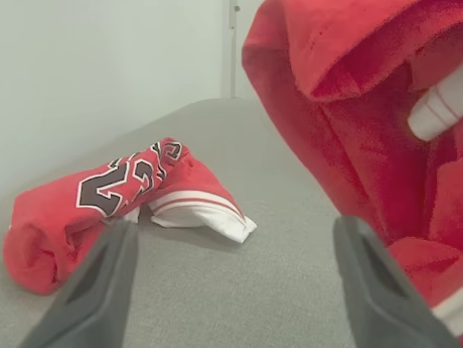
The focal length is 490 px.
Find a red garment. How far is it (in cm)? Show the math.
Location: (156, 179)
Edge pixels: (4, 243), (220, 185)
Size in the image = sqrt((220 - 4)**2 + (243 - 185)**2) = 224 px
Actual size ~ 21.7 cm
Distance from the camera = focal length * actual size / size in the image = 490 * 21.7 / 224 = 47.5 cm
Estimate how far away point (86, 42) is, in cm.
100.6
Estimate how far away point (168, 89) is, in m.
1.391
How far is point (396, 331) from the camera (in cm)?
7.8
